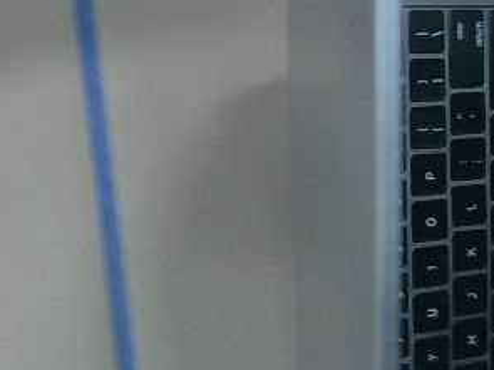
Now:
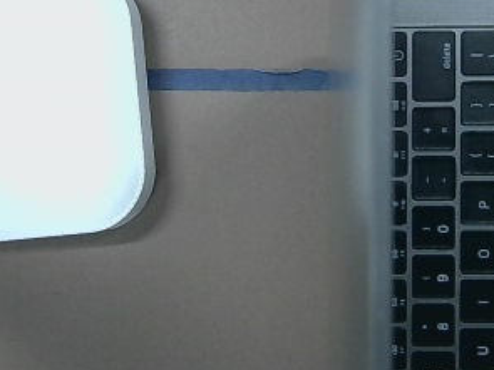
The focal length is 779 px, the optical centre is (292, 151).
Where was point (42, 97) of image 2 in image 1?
out of view
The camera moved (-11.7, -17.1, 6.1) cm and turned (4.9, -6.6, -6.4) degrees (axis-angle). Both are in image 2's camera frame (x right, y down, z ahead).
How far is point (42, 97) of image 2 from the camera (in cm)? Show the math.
Match in image 1: out of view, so can't triangulate
Estimated depth ~ 35.4 cm
